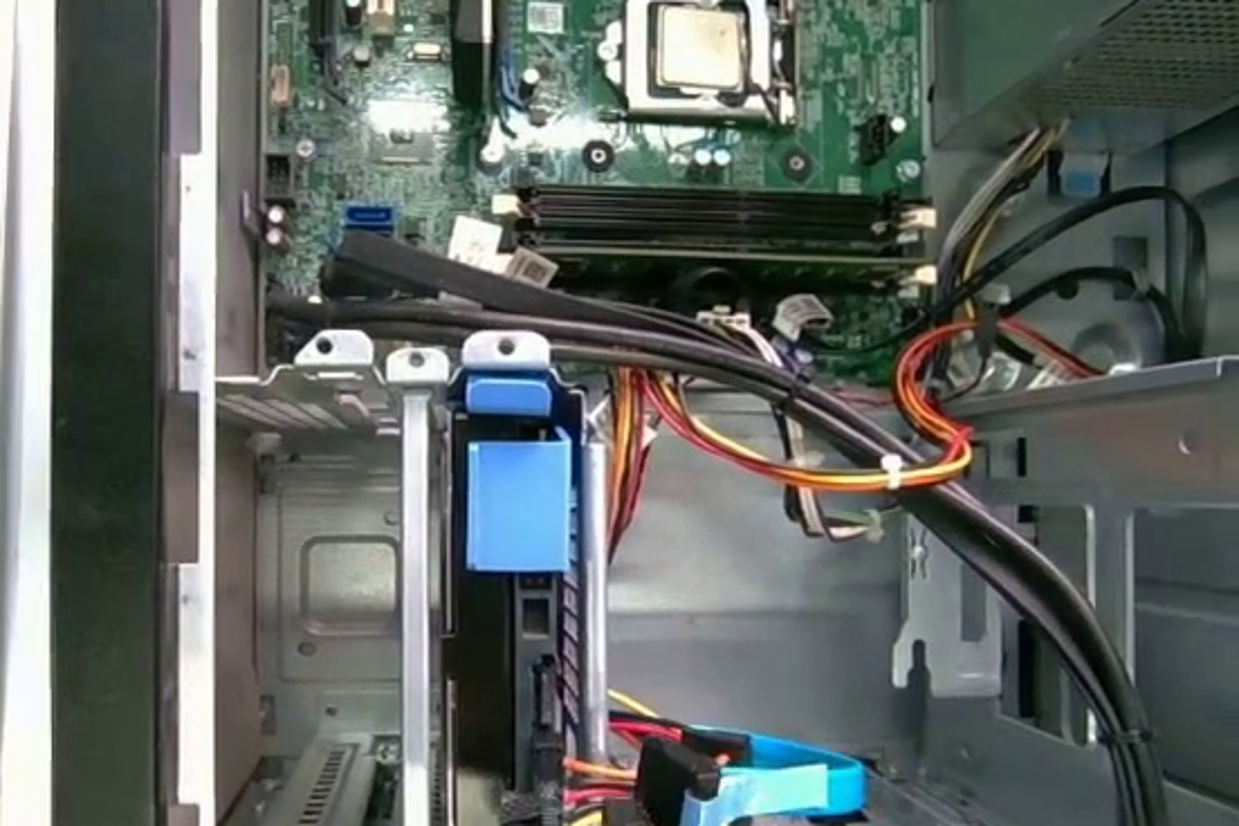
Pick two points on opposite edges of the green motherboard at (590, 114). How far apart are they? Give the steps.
Actual span ~ 24.5 cm
Edges: (268, 114), (923, 114)
Apparent span = 923 - 268 = 655 px
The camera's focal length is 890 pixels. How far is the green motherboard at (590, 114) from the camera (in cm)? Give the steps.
Depth = focal length * actual span / apparent span = 890 * 24.5 / 655 = 33.3 cm
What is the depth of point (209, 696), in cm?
16.5
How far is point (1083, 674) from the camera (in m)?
0.219
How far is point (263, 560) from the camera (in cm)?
32.5
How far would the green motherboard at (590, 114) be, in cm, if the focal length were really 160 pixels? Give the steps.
Depth = focal length * actual span / apparent span = 160 * 24.5 / 655 = 6.0 cm
